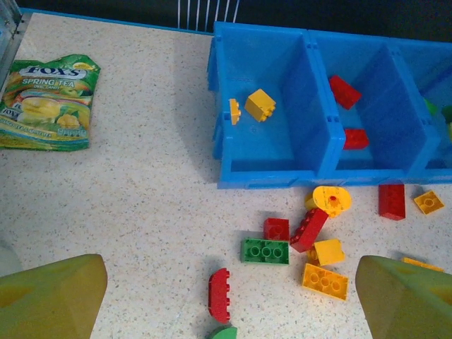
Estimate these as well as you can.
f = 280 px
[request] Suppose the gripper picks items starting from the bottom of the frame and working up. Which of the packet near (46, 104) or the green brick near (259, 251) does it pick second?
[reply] The packet.
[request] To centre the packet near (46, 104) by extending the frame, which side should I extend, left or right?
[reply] Left.
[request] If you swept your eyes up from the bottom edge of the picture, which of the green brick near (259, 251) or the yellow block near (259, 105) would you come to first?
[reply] The green brick.
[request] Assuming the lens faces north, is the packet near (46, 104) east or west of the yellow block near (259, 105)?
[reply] West.
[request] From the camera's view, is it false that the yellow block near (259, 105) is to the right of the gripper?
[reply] No.
